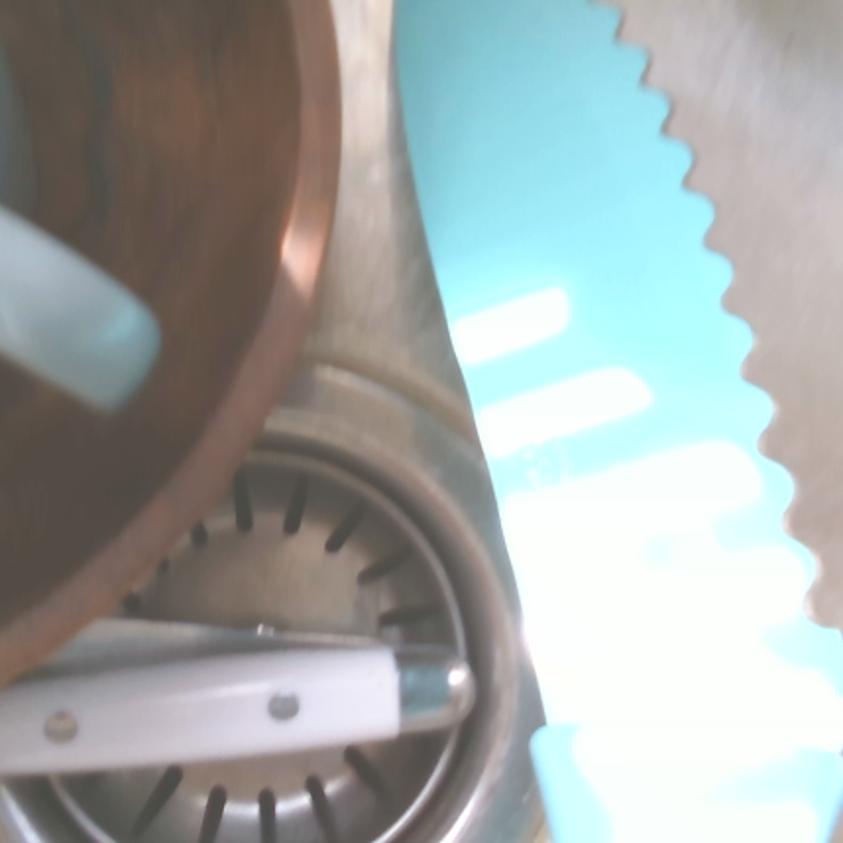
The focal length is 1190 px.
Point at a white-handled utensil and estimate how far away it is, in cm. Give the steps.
Position in the image: (177, 706)
Endpoints: (141, 624), (152, 765)
Size in the image = sqrt((152 - 141)^2 + (765 - 624)^2) = 141 px
True size ≈ 2.5 cm
Distance from the camera = focal length * true size / size in the image = 1190 * 2.5 / 141 = 21.1 cm
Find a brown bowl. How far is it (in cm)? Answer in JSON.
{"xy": [138, 254], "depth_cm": 19.9}
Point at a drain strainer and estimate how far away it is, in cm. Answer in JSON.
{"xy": [335, 588], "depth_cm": 22.5}
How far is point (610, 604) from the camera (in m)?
0.20
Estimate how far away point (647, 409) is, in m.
0.21
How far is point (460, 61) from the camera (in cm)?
21.7
